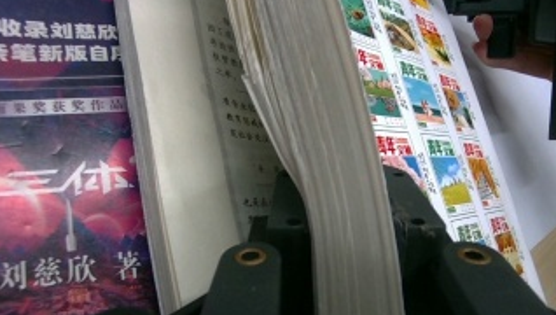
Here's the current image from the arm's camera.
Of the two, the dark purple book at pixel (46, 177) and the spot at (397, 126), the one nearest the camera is the dark purple book at pixel (46, 177).
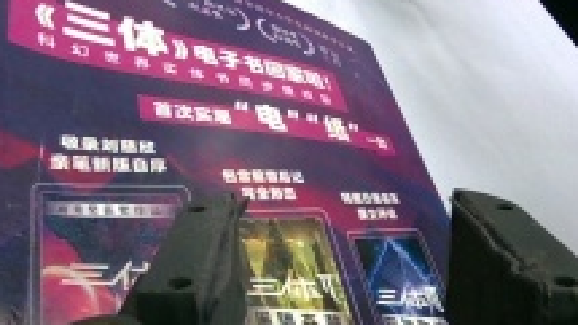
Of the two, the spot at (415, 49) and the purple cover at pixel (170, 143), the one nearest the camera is the purple cover at pixel (170, 143).
